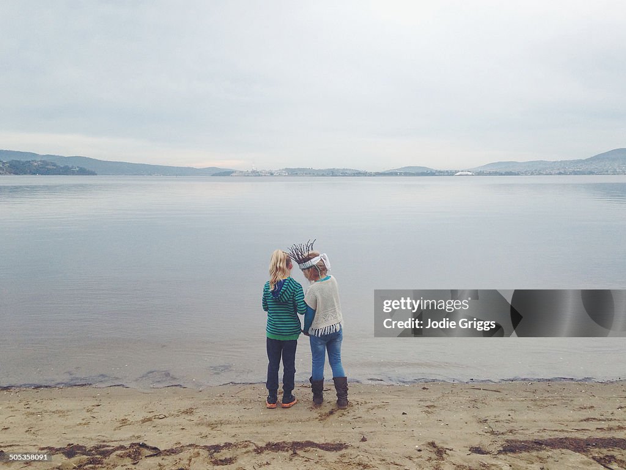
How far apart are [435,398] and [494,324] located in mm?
4321

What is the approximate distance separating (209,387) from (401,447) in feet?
10.3

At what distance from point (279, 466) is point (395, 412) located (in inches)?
70.0

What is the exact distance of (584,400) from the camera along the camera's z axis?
20.3ft

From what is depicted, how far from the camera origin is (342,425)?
544 centimetres

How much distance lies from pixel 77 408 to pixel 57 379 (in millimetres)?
1601

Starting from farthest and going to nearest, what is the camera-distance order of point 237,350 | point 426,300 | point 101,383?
point 426,300 → point 237,350 → point 101,383

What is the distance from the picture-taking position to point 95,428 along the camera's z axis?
17.9ft

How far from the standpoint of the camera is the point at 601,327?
9945 millimetres

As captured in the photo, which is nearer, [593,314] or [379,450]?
[379,450]

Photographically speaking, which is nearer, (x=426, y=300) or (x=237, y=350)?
(x=237, y=350)

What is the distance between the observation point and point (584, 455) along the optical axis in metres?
4.60

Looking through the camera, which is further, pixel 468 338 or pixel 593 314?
pixel 593 314

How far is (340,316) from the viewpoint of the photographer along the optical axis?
6004 millimetres

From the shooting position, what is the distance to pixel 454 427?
5336 mm

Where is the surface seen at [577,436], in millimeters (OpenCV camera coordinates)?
(2577, 1958, 5035)

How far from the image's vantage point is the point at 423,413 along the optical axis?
227 inches

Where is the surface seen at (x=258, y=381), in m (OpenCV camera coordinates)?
(-0.77, 2.08, 7.33)

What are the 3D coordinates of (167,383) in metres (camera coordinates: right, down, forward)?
(-2.05, 2.09, 7.28)

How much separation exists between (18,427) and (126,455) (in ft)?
5.14

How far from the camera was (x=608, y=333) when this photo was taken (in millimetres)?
9547

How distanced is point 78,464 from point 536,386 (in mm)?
5531

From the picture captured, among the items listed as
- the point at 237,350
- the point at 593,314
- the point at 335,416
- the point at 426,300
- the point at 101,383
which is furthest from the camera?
the point at 426,300
